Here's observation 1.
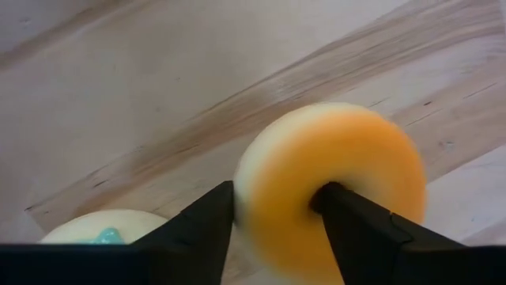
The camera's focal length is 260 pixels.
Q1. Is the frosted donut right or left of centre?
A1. Right

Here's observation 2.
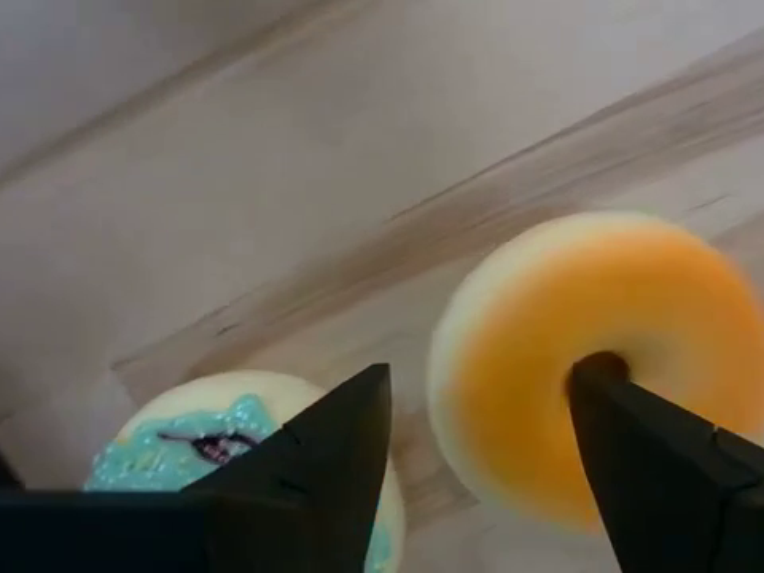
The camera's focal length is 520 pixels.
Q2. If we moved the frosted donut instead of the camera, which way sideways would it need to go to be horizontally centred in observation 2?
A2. Left

